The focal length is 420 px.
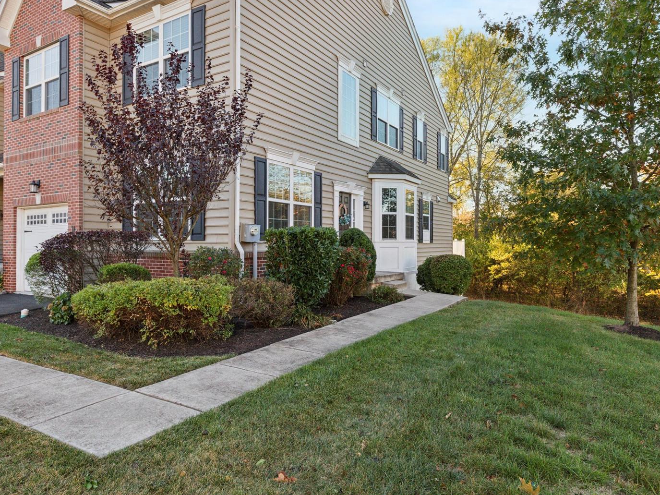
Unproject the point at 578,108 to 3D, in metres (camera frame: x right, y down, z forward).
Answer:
(4.21, -2.39, 7.31)

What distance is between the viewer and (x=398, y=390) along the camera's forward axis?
160 inches

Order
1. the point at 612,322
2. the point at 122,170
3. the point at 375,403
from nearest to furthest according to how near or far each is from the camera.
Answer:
the point at 375,403 → the point at 122,170 → the point at 612,322

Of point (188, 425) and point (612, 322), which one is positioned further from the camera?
point (612, 322)

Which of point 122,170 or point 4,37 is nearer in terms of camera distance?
point 122,170

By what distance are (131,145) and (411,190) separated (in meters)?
9.57

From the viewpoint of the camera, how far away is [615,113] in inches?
272

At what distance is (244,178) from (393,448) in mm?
6073

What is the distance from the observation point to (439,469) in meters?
2.74

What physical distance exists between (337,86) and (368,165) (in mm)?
2550

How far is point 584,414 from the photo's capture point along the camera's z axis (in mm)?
3682

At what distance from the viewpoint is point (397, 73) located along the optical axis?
14.4 m

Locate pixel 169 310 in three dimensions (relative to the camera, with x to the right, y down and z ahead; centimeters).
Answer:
(-205, 79, 533)

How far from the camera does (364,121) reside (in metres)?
12.4

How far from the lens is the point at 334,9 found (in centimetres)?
1095

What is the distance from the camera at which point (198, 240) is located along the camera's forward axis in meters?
8.07

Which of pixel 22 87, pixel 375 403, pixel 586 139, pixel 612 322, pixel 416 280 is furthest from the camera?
pixel 416 280

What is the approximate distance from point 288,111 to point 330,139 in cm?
183

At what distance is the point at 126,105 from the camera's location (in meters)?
8.73

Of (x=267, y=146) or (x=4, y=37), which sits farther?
(x=4, y=37)

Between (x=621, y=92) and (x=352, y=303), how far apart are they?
603 cm

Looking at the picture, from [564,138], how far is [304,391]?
605 cm

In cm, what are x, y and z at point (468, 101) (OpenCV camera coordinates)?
(760, -813, 2341)
